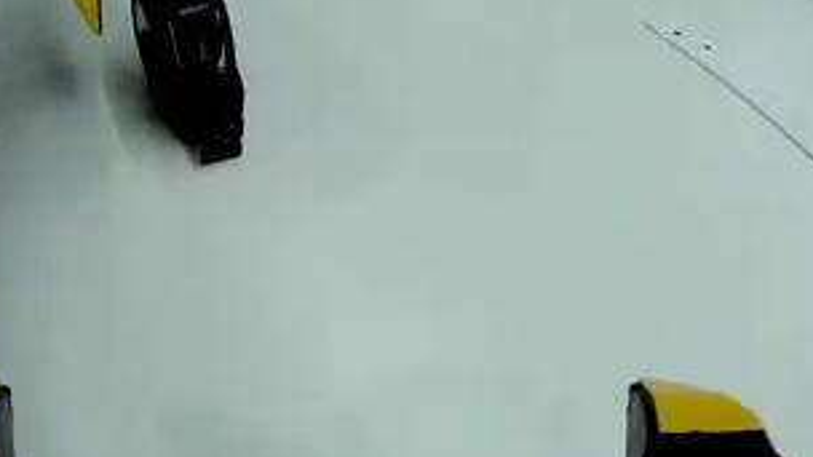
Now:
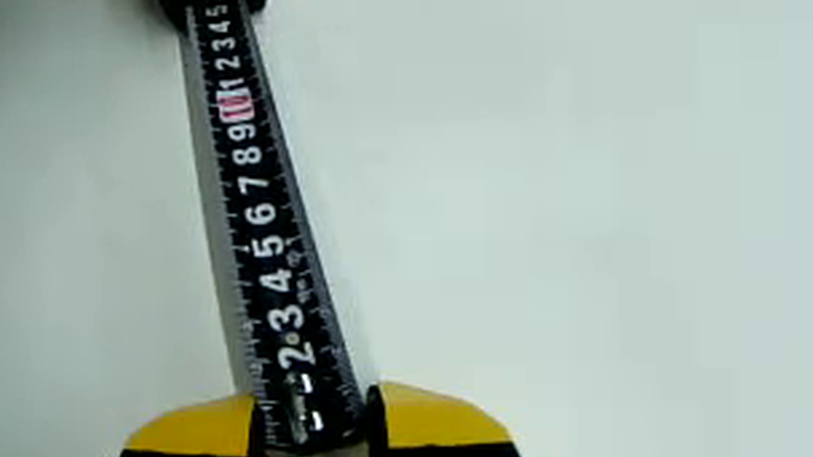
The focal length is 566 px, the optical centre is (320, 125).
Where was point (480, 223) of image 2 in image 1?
[391, 244]
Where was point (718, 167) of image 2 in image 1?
[543, 199]
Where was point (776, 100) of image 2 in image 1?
[589, 153]
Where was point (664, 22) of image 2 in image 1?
[504, 112]
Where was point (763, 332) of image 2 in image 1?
[584, 291]
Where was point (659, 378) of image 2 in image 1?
[515, 318]
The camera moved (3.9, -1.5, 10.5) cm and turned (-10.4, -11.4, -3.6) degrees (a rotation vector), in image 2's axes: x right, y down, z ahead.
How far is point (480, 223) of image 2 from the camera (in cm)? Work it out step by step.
In image 1: (391, 244)
Lens distortion: small
With the camera's turn undone = (391, 244) rotated by (10.4, 11.4, 3.6) degrees = (502, 150)
Disparity in y = 150 - 223 = -73 px
Pixels from centre = 150 - 125 = 25 px
Depth = (focal length * move down - pixels from centre * move ahead) / disparity = (566 * (-1.5) - 25 * 10.5) / (-73) = (-849 - 262.5) / (-73) = -1111.5 / (-73) = 15.2 cm
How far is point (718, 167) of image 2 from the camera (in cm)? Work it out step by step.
In image 1: (543, 199)
Lens distortion: too large to triangulate
Depth: about 16.0 cm
